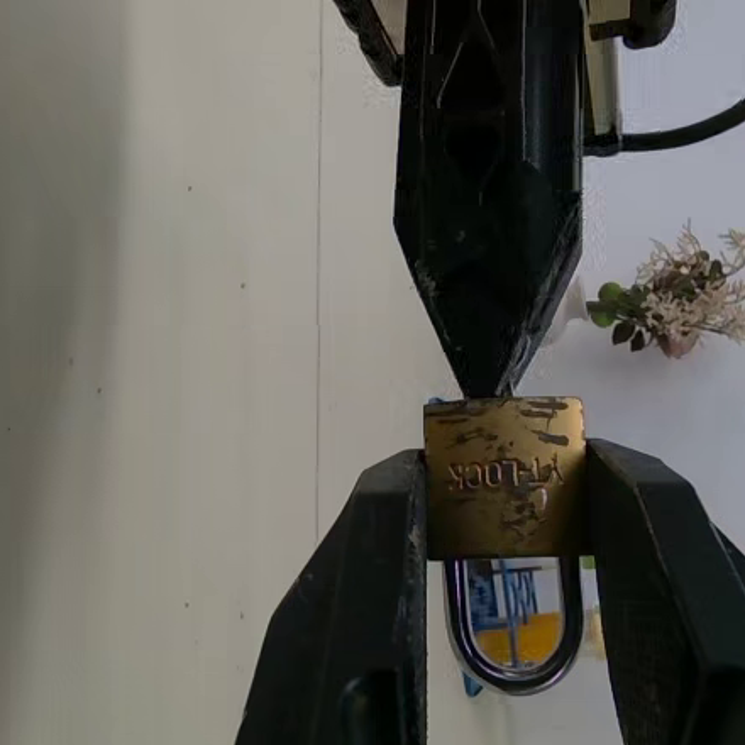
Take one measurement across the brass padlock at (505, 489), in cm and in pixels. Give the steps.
Actual span: about 2.3 cm
Endpoints: (503, 398), (508, 557)
Apparent span = sqrt((508 - 503)^2 + (557 - 398)^2) = 159 px
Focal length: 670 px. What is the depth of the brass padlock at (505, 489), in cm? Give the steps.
Distance from the camera = focal length * actual span / apparent span = 670 * 2.3 / 159 = 9.7 cm
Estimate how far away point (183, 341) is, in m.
0.25
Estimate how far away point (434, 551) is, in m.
0.10
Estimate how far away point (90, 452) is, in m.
0.20
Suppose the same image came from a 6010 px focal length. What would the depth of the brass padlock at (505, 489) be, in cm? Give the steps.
Distance from the camera = focal length * actual span / apparent span = 6010 * 2.3 / 159 = 86.9 cm
